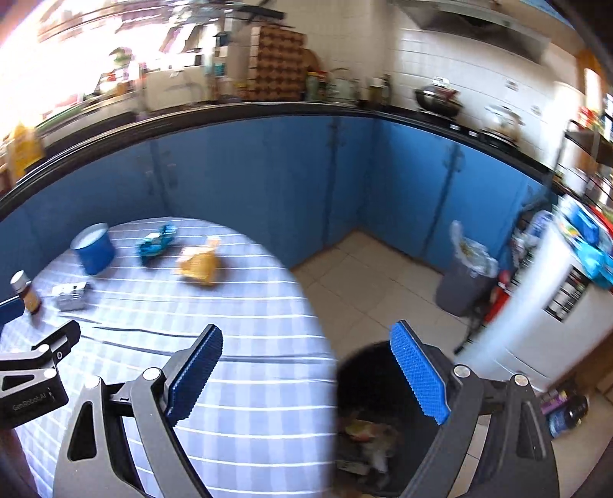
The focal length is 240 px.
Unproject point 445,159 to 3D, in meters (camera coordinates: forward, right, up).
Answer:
(0.920, 0.676, 0.486)

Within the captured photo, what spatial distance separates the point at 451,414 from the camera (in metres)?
0.047

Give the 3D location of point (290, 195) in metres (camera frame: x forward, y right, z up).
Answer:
(0.915, -0.062, 0.257)

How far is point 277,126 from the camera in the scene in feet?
2.263

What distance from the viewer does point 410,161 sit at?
1.058 metres

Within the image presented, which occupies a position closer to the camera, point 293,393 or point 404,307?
point 293,393

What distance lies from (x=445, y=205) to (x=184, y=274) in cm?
119.6

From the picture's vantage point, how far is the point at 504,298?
1.942ft

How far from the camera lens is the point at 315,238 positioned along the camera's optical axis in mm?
1197

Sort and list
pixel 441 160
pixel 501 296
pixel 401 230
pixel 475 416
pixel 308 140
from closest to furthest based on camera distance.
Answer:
pixel 475 416, pixel 501 296, pixel 308 140, pixel 441 160, pixel 401 230

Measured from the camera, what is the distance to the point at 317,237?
121.1 centimetres

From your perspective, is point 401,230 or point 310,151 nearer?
point 310,151

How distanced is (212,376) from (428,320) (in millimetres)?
1065

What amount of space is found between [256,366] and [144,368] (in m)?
0.120

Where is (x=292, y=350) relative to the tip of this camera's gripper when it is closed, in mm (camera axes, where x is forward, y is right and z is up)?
(88, -14, -51)

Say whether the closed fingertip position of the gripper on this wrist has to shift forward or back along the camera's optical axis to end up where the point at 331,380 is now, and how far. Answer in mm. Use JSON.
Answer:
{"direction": "forward", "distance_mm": 67}

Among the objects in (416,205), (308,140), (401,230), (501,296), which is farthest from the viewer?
(401,230)

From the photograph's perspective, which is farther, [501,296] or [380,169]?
[380,169]

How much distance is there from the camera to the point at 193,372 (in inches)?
2.99

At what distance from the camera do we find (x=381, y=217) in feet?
4.443

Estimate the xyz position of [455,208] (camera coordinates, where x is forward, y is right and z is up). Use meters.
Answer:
(0.998, 0.756, 0.264)

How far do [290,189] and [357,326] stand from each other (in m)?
0.629

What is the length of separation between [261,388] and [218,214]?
62.6 centimetres

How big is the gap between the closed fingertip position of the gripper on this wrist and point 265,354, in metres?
0.107

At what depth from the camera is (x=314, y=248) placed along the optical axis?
124.2 centimetres

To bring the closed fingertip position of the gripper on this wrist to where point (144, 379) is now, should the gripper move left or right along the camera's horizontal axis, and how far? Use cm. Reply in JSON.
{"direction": "left", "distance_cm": 5.8}

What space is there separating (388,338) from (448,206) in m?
0.719
